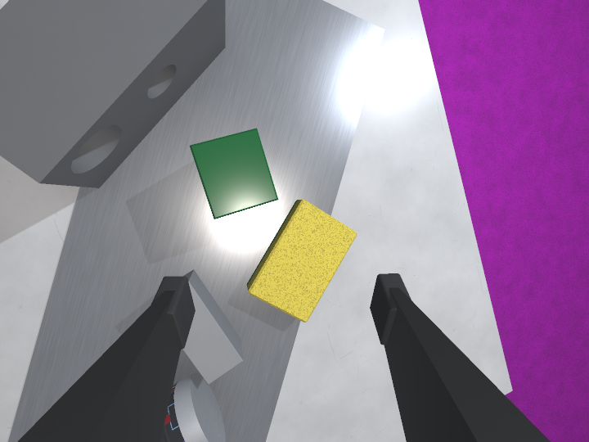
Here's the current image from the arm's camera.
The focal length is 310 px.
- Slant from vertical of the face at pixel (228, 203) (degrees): 90°
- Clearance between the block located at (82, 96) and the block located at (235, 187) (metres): 0.05 m
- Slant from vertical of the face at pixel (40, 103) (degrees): 90°
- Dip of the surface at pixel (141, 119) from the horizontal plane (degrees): 90°
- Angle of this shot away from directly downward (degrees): 13°
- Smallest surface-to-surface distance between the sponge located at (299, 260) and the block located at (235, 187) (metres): 0.03 m
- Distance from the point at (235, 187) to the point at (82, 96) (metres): 0.11 m
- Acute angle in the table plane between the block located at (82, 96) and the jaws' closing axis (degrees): 50°
